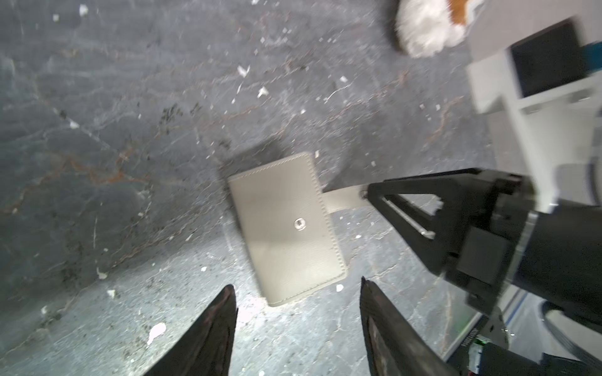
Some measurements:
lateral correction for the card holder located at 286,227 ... 0.011m left
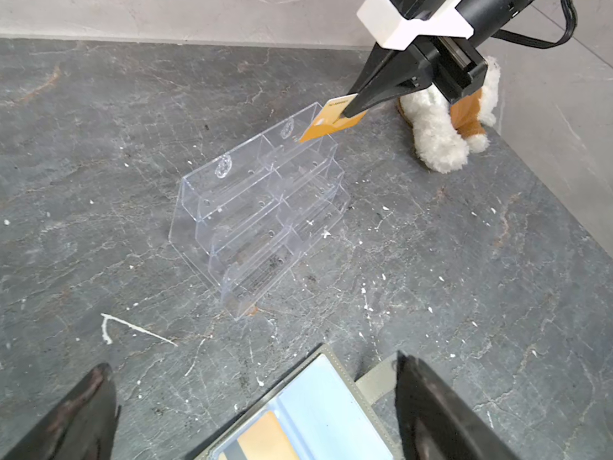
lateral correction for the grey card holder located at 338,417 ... 0.069m right
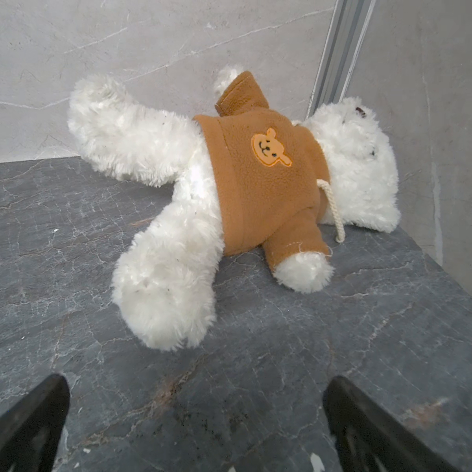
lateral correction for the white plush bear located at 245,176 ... 0.033m right
